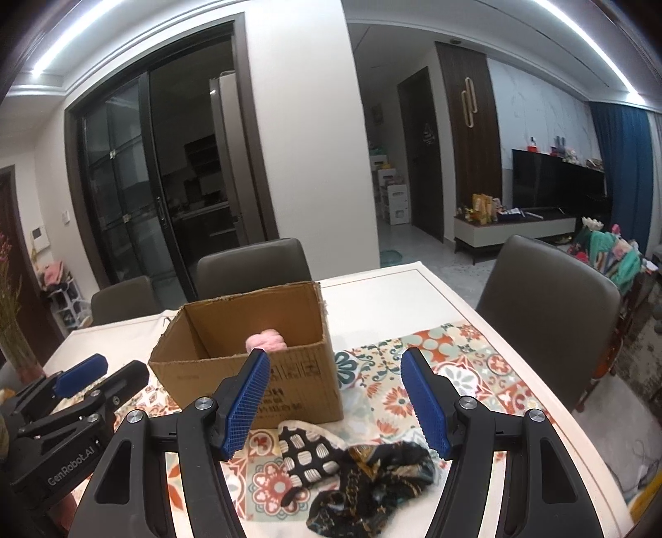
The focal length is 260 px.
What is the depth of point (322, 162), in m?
1.318
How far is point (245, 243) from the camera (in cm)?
172.7
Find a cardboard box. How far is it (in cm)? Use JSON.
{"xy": [201, 350], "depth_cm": 39.5}
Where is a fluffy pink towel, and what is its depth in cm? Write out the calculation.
Pixel: (269, 340)
Edges: (245, 343), (283, 338)
Size in the image = √((283 - 245)² + (343 - 338)²) = 38 px
Physical size ≈ 5.8 cm
Distance from the camera = focal length × physical size / size in the image = 260 × 5.8 / 38 = 39.7 cm
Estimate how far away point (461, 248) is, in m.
2.512
